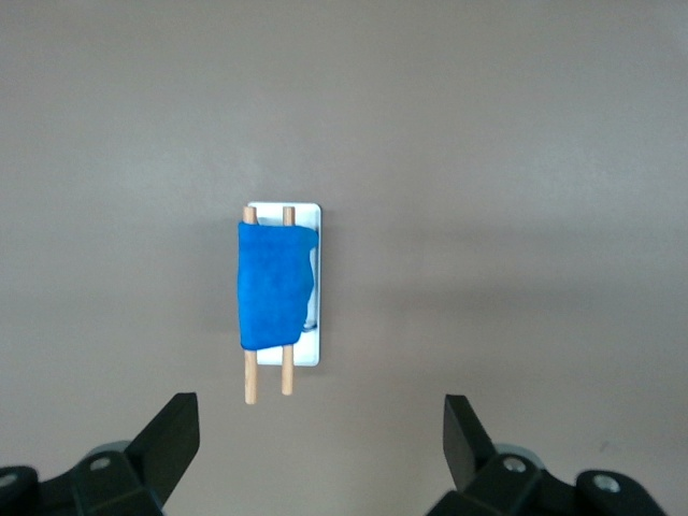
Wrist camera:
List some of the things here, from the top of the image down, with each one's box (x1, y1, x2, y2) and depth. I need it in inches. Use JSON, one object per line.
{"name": "white rectangular tray", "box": [248, 202, 321, 367], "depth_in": 23.5}
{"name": "wooden stick", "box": [243, 206, 258, 405], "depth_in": 18.4}
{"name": "wooden stick", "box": [282, 206, 296, 396], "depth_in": 19.4}
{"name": "blue cloth", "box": [238, 223, 318, 350], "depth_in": 19.4}

